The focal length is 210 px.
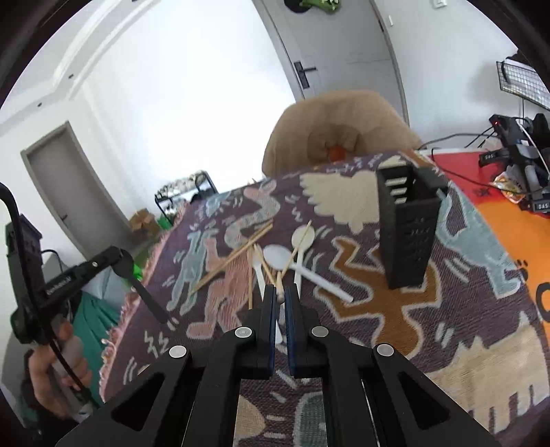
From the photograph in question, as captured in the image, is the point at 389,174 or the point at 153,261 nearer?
the point at 389,174

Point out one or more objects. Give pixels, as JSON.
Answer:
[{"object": "chopstick", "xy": [280, 288]}]

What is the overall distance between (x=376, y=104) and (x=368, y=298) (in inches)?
23.41

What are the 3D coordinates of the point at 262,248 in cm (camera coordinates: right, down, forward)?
(-2.8, 2.1, 36.4)

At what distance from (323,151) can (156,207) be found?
92.13 inches

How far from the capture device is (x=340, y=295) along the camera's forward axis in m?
0.242

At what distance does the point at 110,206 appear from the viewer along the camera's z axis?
2057mm

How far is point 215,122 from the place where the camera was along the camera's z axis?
158.0 centimetres

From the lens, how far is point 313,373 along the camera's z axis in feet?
0.211

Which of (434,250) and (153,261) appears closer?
(434,250)

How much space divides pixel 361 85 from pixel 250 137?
1023mm

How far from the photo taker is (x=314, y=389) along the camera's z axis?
6.68 inches

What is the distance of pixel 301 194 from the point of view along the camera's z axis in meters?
0.456

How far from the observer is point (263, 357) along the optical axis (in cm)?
6.8

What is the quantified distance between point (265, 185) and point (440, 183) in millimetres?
449

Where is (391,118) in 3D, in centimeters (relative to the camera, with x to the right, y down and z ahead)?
(33.6, -35.1, 49.5)

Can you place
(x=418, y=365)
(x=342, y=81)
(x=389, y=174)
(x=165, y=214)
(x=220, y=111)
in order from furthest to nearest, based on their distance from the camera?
(x=165, y=214) > (x=220, y=111) > (x=342, y=81) > (x=389, y=174) > (x=418, y=365)

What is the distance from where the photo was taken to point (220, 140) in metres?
1.694
